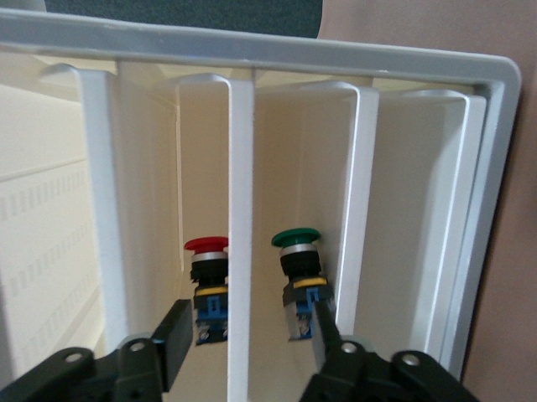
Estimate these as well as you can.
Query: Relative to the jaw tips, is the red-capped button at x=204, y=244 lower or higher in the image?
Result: higher
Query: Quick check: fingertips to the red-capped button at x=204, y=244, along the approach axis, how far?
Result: 8.7 cm
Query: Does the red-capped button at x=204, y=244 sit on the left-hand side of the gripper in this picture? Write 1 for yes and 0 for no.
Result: 1
